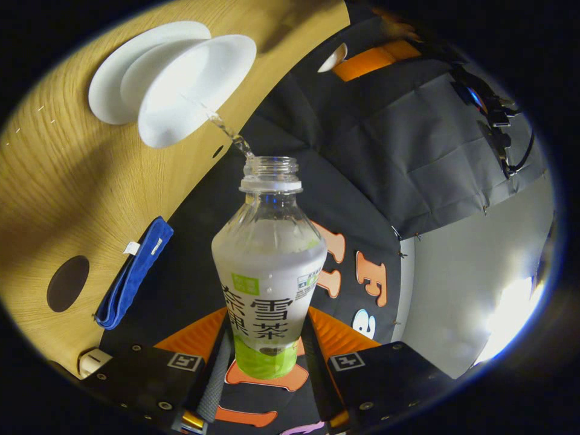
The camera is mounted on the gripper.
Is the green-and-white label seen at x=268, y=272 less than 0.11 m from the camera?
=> yes
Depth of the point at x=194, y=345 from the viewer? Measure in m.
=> I'd estimate 0.07 m.
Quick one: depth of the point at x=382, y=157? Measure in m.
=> Approximately 0.88 m.
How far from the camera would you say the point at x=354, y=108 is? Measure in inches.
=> The point at x=354, y=108 sits about 28 in away.
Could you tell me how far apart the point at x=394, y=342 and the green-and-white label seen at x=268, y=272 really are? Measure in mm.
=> About 78 mm, straight-line.
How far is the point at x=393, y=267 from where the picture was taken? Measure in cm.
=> The point at x=393, y=267 sits about 116 cm away.
